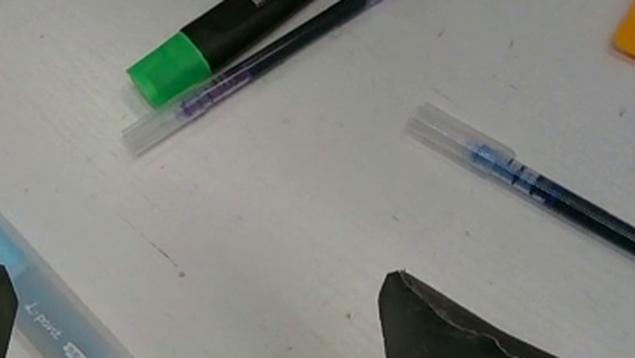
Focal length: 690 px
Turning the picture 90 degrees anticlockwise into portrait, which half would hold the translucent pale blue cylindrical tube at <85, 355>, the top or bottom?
bottom

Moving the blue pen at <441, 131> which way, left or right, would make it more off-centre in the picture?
right

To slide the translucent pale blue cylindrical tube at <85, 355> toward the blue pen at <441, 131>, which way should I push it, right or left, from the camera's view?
right

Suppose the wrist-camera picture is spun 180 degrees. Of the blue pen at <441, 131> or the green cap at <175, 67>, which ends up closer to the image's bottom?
the green cap

